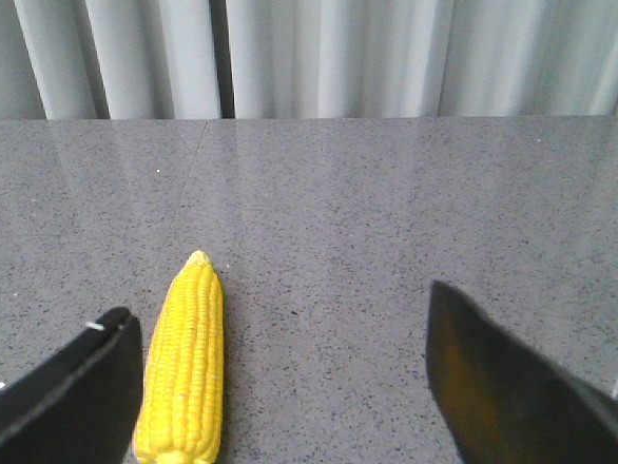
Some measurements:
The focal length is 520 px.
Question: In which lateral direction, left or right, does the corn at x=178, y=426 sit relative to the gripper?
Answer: Left, judging by the image.

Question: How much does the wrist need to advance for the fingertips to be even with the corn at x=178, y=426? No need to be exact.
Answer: 12 centimetres in the pointing direction.

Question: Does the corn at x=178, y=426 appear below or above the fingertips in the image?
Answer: The corn at x=178, y=426 appears below the fingertips in the image.

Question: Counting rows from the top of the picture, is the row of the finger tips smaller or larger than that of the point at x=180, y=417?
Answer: The row number is smaller for the finger tips.

